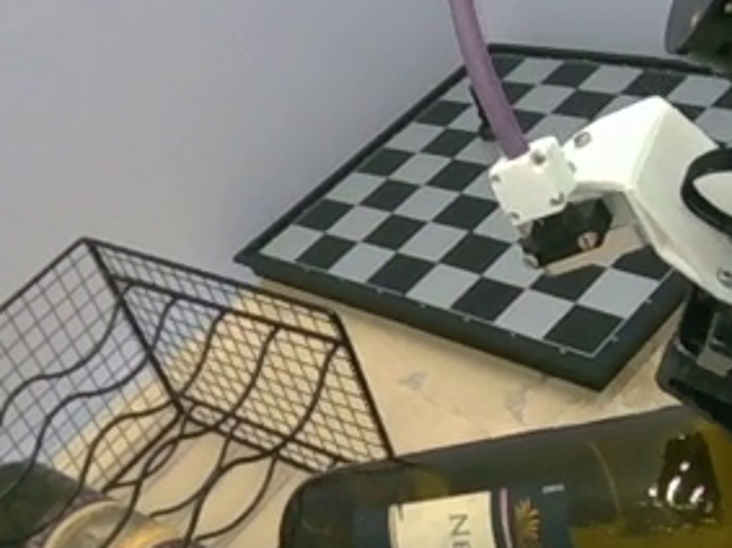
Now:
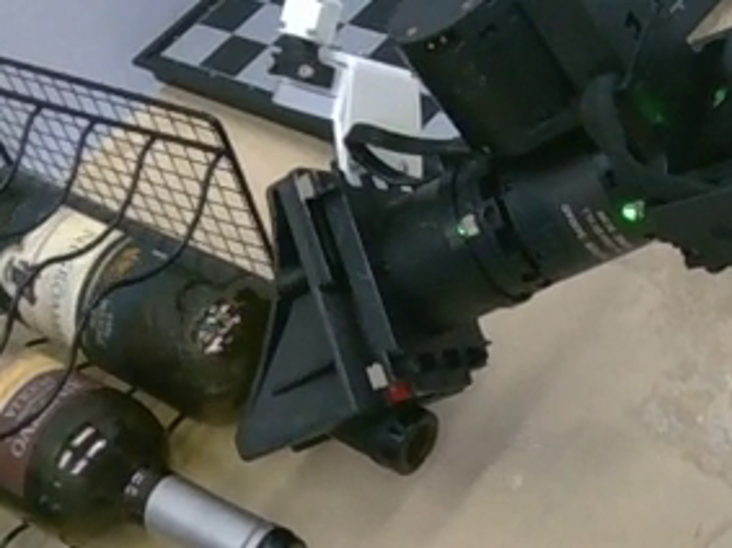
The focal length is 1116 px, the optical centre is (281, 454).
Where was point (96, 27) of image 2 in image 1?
[203, 229]
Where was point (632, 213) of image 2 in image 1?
moved
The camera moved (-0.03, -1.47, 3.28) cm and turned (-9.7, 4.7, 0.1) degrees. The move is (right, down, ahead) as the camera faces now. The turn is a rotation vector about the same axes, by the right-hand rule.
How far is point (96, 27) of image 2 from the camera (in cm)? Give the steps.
Match in image 1: (203, 229)
Lens distortion: small
With the camera's turn undone = (203, 229) rotated by (9.7, -4.7, -0.1) degrees = (103, 20)
Parallax in x = 103 - 96 = 7 px, too small to triangulate
Depth ≈ 73.2 cm
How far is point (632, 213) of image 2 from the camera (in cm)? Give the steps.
Match in image 1: it moved, so can't triangulate
Depth ≈ 37.0 cm
